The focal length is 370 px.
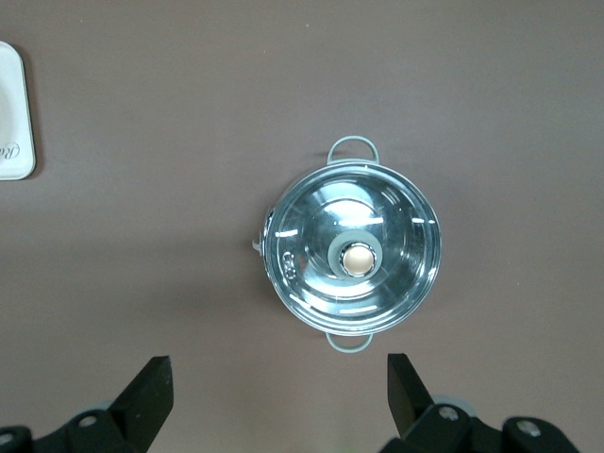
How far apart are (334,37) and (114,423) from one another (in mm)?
608

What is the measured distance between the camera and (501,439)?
9.8cm

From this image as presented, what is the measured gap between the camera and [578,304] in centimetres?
64.0

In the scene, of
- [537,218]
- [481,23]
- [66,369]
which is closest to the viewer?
[481,23]

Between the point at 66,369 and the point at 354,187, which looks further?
the point at 66,369

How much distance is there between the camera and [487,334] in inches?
25.57

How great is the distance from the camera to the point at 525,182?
0.612 m

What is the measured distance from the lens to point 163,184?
0.618 meters

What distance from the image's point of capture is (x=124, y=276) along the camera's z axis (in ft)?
2.101

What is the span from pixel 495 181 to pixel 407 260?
0.224m

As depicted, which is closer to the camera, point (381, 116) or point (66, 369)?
point (381, 116)

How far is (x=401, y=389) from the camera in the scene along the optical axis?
0.123 metres

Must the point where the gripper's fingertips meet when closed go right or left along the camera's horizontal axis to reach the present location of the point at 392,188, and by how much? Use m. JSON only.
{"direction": "right", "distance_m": 0.134}

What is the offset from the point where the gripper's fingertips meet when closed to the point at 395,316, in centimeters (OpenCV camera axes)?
(14.3, 6.8, 36.3)

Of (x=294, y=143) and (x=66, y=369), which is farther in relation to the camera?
(x=66, y=369)

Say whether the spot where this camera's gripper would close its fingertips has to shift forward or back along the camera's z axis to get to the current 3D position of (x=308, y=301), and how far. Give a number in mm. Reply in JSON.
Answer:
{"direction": "forward", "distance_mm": 374}

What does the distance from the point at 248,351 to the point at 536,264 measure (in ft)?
1.738

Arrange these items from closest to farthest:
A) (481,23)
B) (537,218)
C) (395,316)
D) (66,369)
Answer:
(395,316) → (481,23) → (537,218) → (66,369)

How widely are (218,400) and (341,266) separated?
0.402 meters

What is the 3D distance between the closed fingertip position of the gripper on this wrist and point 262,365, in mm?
536

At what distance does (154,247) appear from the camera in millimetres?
633

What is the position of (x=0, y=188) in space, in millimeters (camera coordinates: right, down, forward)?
(-522, -68, 621)

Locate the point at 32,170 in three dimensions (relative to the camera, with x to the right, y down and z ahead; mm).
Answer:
(-461, -98, 613)

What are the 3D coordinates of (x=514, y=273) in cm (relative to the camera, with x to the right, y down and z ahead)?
(36.7, 7.9, 63.3)

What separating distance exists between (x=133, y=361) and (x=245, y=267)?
0.275 m

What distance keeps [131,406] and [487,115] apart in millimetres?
647

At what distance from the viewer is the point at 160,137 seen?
607 mm
